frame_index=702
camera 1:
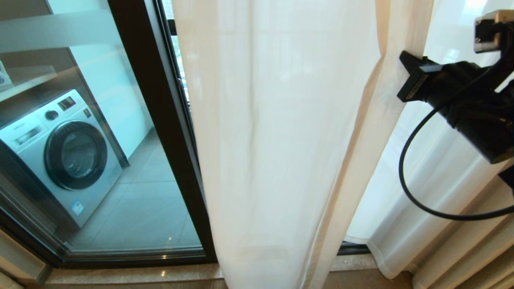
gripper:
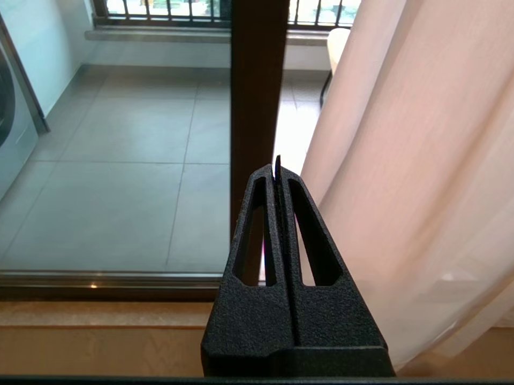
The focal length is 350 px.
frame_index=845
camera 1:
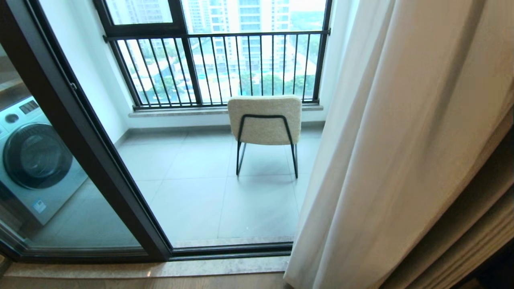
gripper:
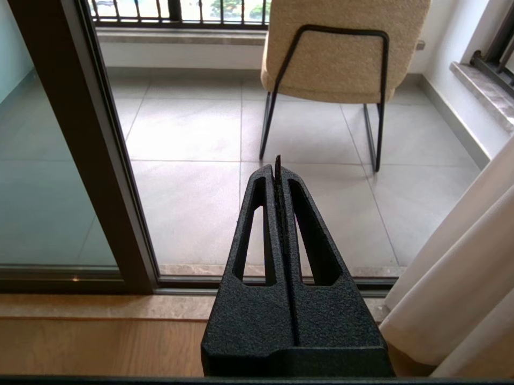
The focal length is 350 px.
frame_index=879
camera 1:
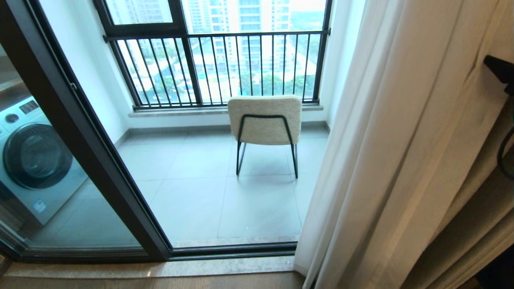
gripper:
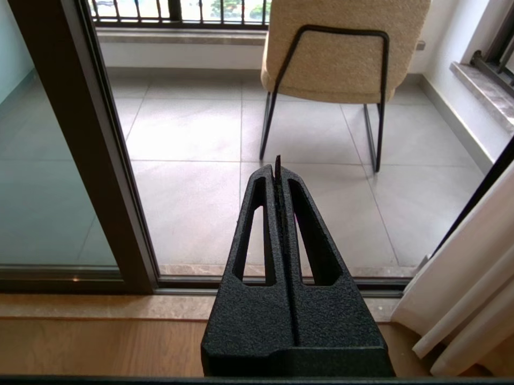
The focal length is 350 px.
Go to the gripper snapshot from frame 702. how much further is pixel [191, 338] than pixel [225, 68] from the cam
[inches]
About 19.5 inches.
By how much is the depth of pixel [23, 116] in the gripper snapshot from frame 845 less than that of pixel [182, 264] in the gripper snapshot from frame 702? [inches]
12.2 inches.
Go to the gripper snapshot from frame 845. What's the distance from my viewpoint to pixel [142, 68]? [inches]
About 90.1 inches.
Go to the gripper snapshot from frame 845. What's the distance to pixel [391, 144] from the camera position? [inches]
About 75.6 inches.
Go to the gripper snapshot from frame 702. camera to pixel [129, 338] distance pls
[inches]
About 40.6 inches.
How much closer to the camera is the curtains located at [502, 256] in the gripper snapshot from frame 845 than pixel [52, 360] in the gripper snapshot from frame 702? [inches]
11.0 inches.
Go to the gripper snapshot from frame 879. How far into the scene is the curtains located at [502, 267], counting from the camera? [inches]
About 28.1 inches.
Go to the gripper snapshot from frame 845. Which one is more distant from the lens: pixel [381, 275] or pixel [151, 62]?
Pixel [151, 62].
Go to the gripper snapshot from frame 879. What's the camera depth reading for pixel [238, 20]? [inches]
About 89.4 inches.
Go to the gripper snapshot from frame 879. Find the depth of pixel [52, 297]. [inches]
About 43.7 inches.
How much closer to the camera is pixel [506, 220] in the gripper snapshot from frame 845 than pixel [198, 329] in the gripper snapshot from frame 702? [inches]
12.9 inches.
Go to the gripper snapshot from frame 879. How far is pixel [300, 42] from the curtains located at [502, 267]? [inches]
About 39.6 inches.
